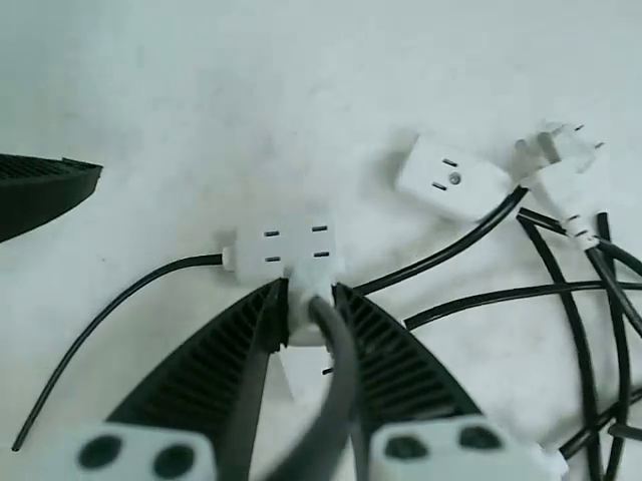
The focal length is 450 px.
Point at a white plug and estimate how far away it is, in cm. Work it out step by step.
Location: (459, 184)
Edges: (407, 159), (498, 204)
Apparent size = √((498 - 407)² + (204 - 159)²) = 102 px
True size ≈ 4.4 cm
Depth = focal length × true size / apparent size = 450 × 4.4 / 102 = 19.4 cm
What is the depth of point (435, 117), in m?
0.232
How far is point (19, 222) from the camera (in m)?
0.129
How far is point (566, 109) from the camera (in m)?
0.232
